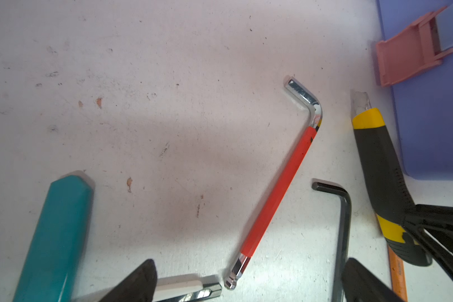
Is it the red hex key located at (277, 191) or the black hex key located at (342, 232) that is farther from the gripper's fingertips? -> the black hex key
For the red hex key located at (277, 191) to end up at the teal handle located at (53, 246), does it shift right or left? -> left
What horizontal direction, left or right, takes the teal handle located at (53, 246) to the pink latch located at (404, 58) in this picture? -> right
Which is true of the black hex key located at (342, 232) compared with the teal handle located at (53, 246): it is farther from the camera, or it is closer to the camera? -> farther
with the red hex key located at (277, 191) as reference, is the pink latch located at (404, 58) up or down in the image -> up
